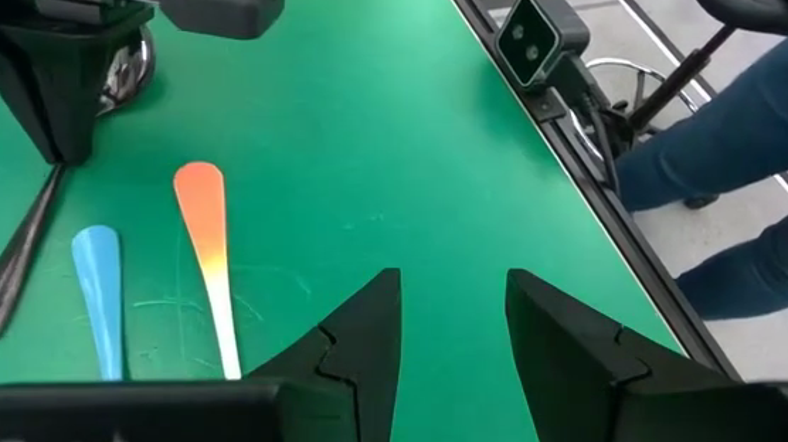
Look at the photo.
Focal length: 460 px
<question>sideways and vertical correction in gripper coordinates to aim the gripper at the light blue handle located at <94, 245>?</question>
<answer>Left: 14.9 centimeters, then down: 2.7 centimeters</answer>
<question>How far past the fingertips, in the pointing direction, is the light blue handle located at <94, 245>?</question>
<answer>8.3 centimeters</answer>
